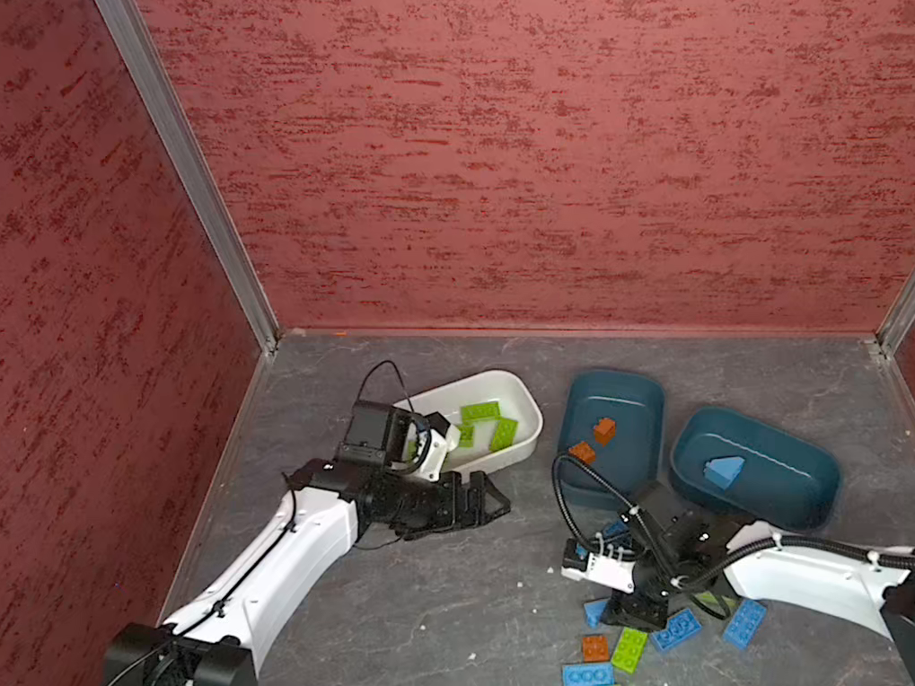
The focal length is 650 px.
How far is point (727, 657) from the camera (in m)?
0.865
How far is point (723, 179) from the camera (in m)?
1.026
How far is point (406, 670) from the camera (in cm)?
84.5
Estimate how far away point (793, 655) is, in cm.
86.8
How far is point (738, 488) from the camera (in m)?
1.034
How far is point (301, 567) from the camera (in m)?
0.528
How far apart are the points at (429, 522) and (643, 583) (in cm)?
26.4
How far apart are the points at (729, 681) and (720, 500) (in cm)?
24.2
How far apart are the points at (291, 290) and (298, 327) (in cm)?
10.2
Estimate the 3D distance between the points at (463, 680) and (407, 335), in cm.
66.3
